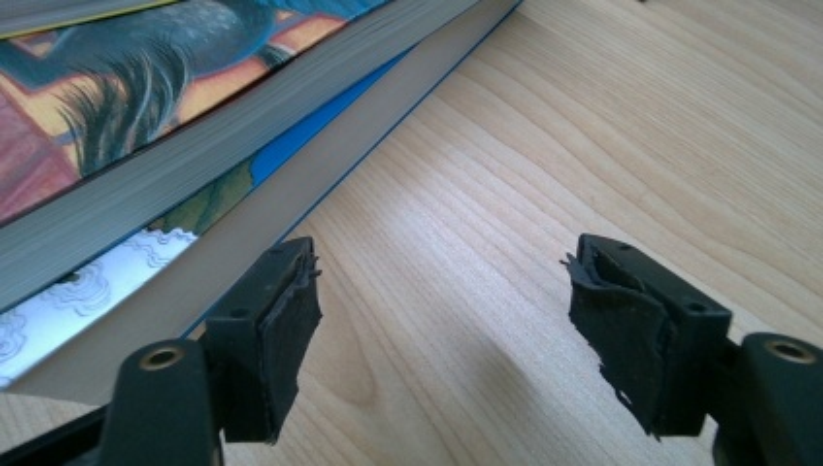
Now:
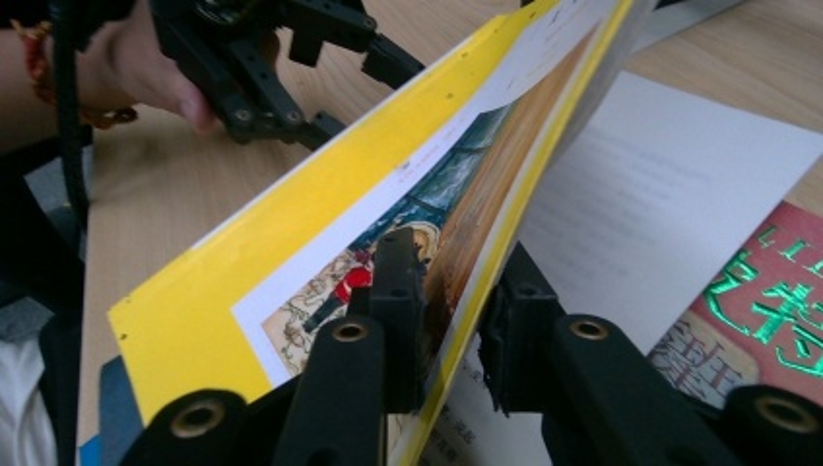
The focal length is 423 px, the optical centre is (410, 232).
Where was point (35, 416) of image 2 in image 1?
out of view
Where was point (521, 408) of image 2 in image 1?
on the gripper
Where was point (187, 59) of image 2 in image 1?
out of view
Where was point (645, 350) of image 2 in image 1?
out of view
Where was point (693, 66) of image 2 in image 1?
out of view
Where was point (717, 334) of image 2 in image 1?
out of view
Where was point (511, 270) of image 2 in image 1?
on the gripper
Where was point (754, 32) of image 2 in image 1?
out of view
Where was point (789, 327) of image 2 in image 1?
out of view
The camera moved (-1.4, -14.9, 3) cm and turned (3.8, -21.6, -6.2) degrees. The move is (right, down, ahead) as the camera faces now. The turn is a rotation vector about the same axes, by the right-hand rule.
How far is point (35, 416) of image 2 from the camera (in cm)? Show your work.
Same point in image 1: out of view, so can't triangulate
Estimated depth ≈ 26.3 cm
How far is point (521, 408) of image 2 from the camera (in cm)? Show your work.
Same point in image 1: it moves with the camera, so can't triangulate
Estimated depth ≈ 7.7 cm
